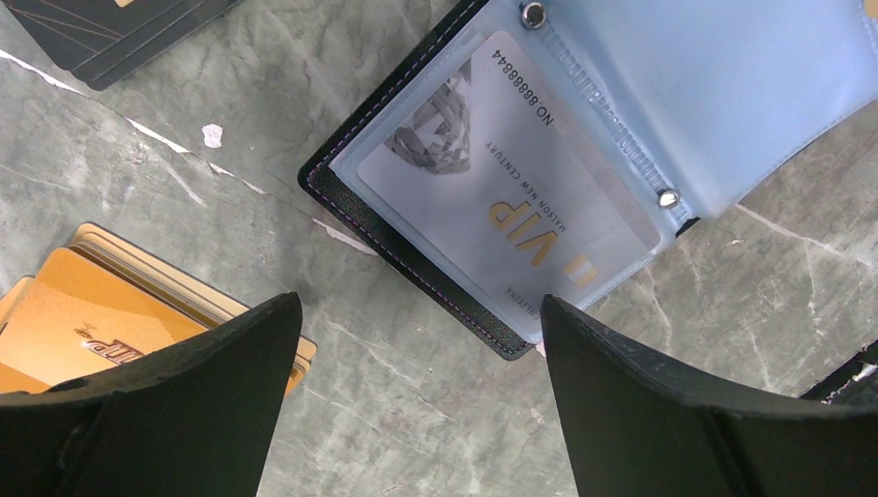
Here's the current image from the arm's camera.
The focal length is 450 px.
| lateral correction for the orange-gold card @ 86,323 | left |
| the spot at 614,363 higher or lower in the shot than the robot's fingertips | lower |
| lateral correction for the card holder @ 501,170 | right |
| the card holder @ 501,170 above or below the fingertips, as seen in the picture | above |
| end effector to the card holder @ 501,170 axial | 0.7in |
